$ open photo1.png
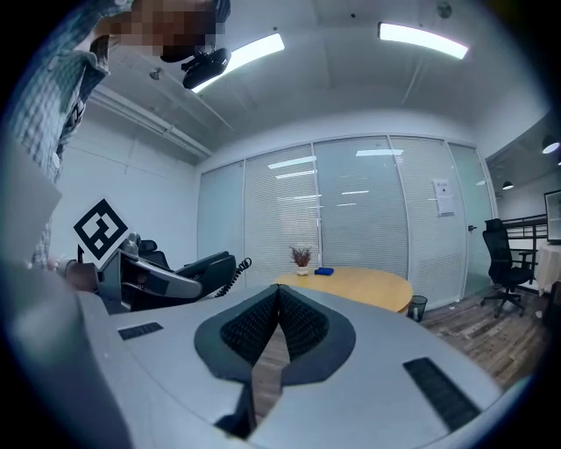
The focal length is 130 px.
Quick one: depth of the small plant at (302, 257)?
around 111cm
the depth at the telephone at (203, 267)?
around 19cm
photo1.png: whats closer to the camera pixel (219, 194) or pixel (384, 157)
pixel (384, 157)
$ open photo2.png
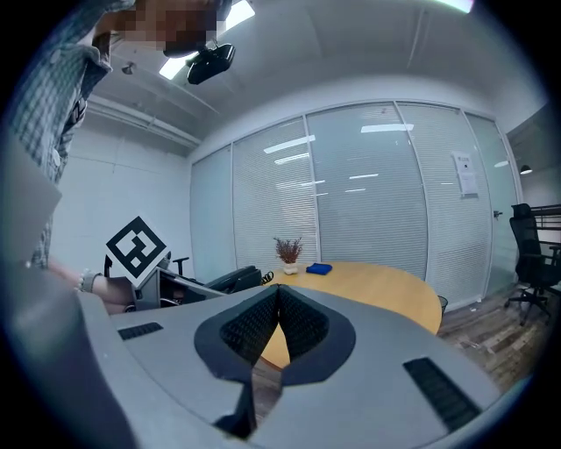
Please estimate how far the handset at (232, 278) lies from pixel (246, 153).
around 173cm
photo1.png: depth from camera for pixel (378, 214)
around 131cm
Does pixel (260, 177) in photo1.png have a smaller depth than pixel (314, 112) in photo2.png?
no
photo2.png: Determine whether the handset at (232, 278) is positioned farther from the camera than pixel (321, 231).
no
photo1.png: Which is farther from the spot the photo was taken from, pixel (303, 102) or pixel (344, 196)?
pixel (303, 102)
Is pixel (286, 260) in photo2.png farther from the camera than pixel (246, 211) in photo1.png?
no
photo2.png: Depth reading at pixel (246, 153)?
around 158cm
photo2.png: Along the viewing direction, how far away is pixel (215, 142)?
around 184cm
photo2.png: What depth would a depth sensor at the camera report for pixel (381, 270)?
around 72cm
